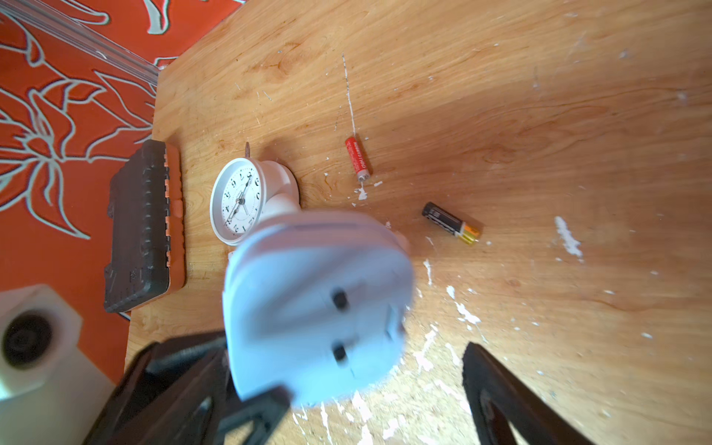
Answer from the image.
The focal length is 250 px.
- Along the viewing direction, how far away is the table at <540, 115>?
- 19.8cm
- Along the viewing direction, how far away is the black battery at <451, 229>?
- 20.9cm
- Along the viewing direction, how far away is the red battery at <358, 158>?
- 26.7cm
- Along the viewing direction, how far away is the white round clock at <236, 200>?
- 31.2cm
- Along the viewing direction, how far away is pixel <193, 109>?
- 50.1cm
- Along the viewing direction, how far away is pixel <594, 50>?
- 18.6cm
